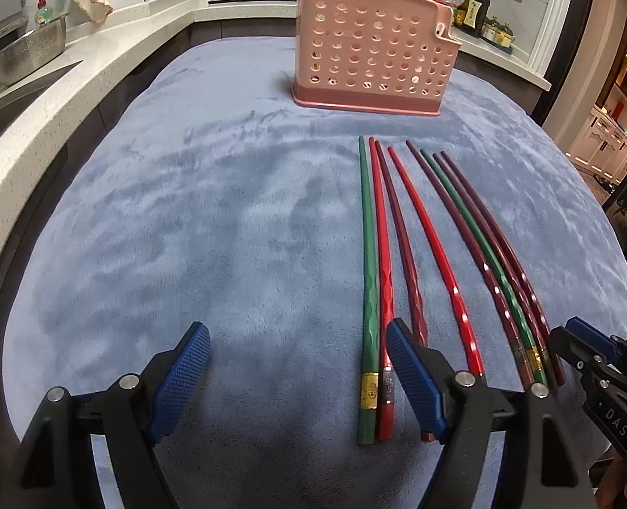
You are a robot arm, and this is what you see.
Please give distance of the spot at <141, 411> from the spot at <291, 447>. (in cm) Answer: Close to 8.4 cm.
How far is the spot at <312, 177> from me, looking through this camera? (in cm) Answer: The spot at <312, 177> sits about 21.2 cm away.
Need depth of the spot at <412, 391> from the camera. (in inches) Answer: That's 3.5 in.
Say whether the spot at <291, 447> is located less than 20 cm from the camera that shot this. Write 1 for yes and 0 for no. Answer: 1
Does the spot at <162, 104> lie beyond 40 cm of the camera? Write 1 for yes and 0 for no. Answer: 0
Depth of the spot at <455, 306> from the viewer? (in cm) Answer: The depth is 16.4 cm.
